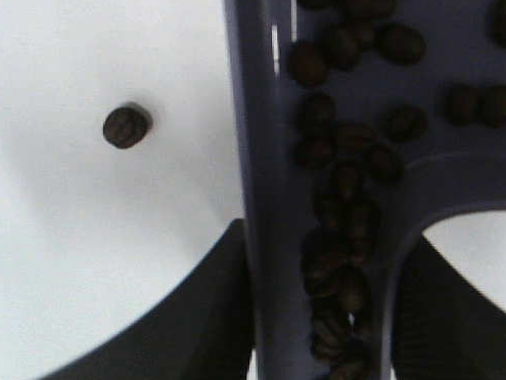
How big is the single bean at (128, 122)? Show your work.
True size ≈ 1.1 cm
Edges: (111, 144), (142, 107)
Apparent size = √((142 - 111)² + (144 - 107)²) = 48 px
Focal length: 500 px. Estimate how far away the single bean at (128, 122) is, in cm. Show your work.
Depth = focal length · true size / apparent size = 500 · 1.1 / 48 = 11.5 cm
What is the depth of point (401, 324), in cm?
10.0
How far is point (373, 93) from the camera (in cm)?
11.5
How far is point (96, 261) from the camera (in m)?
0.139
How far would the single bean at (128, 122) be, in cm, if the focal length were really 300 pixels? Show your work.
Depth = focal length · true size / apparent size = 300 · 1.1 / 48 = 6.9 cm
